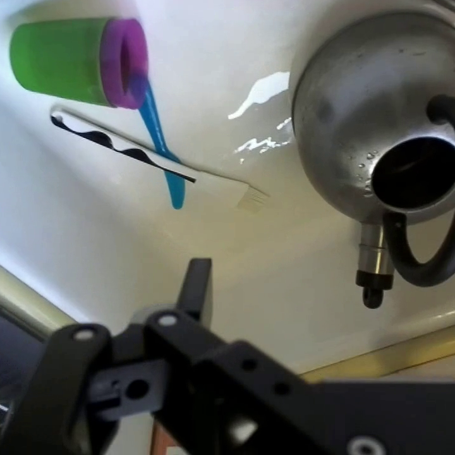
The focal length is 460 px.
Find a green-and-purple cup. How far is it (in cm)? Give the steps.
Pixel: (61, 60)
Endpoints: (11, 63), (148, 63)
Span in the image = 148 - 11 = 137 px
Actual span: about 11.7 cm
Distance = focal length * actual span / span in the image = 460 * 11.7 / 137 = 39.3 cm
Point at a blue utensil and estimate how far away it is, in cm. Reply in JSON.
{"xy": [157, 133], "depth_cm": 49.5}
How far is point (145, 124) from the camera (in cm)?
48.8
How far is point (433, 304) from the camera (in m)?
0.48
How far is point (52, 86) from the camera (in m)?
0.40
